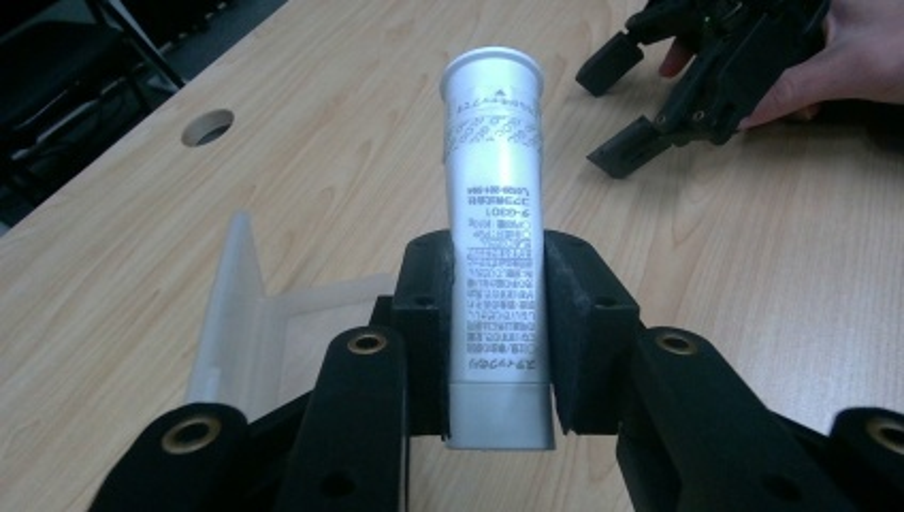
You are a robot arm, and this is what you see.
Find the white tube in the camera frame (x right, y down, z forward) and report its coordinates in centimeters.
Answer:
1.0, -0.6, 9.9
